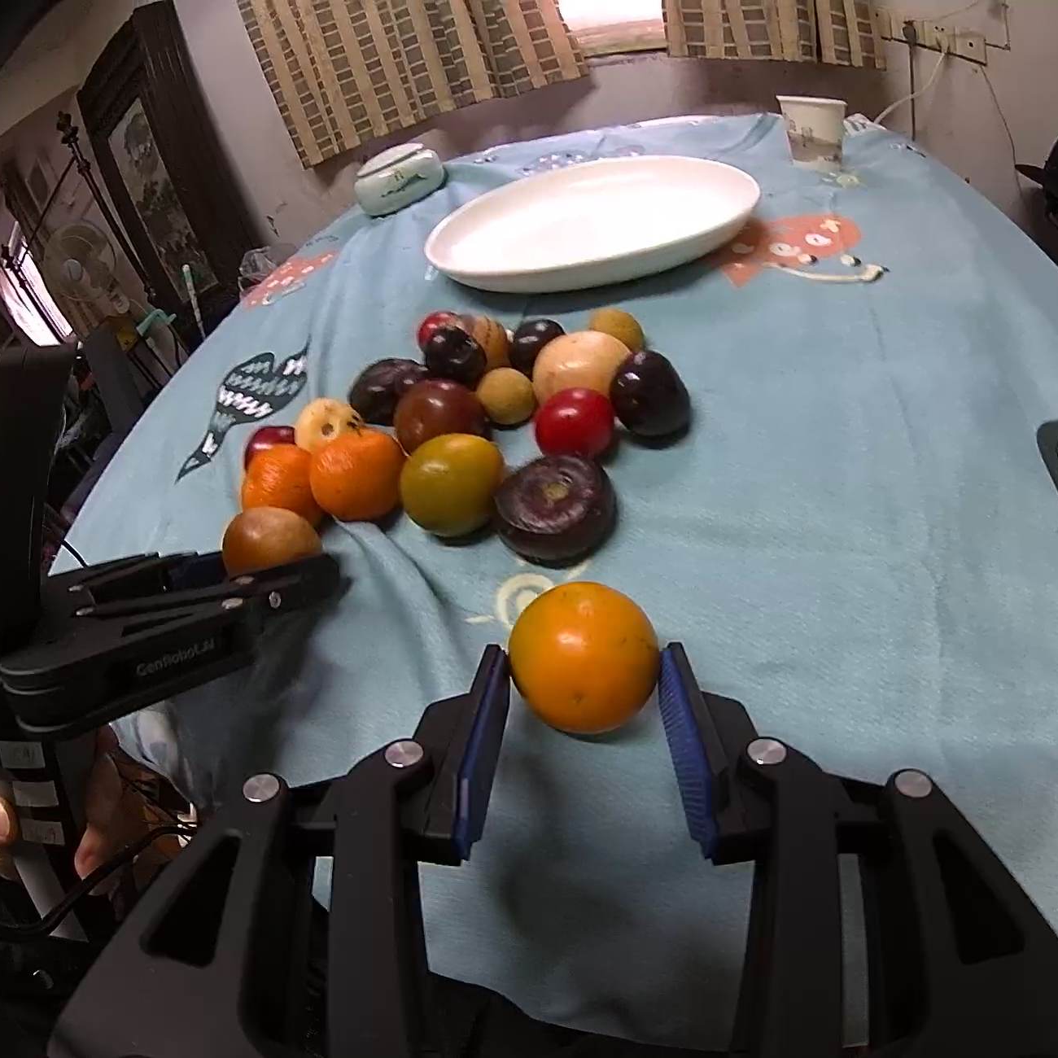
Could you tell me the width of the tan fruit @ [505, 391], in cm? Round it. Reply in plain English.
The tan fruit @ [505, 391] has a width of 2 cm.

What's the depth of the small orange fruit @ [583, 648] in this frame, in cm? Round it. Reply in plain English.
The z-distance from the camera to the small orange fruit @ [583, 648] is 11 cm.

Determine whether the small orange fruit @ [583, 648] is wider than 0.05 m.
no

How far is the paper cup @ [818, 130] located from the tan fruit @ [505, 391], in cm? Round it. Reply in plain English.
The distance from the paper cup @ [818, 130] to the tan fruit @ [505, 391] is 44 cm.

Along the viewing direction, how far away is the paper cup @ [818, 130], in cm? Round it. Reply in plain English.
The paper cup @ [818, 130] is at a depth of 34 cm.

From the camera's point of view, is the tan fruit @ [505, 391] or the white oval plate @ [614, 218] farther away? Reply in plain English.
Between the white oval plate @ [614, 218] and the tan fruit @ [505, 391], the greater distance from the camera belongs to the white oval plate.

